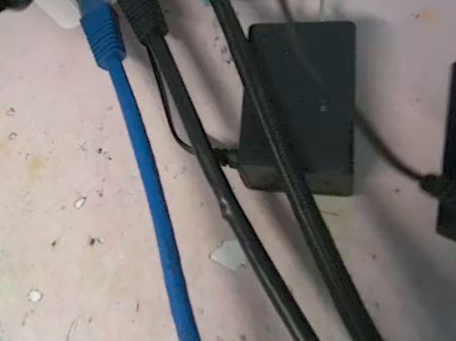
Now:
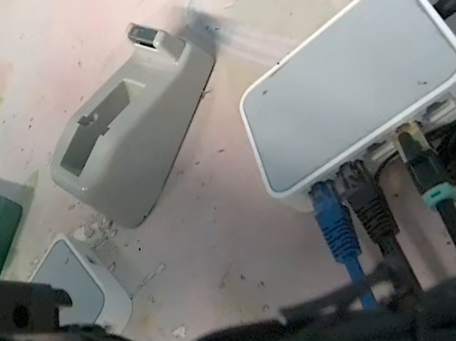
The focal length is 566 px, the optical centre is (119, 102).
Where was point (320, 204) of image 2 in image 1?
[87, 7]
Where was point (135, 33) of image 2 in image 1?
out of view
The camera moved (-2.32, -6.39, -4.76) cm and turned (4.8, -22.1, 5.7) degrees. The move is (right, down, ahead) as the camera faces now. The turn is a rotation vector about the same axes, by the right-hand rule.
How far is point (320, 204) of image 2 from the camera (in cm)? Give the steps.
Match in image 1: (87, 7)
Lens distortion: small, but non-square pixels can throw off triangulation
Depth: about 26.1 cm
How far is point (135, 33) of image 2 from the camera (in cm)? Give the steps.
Match in image 1: out of view, so can't triangulate
Depth: about 36.9 cm
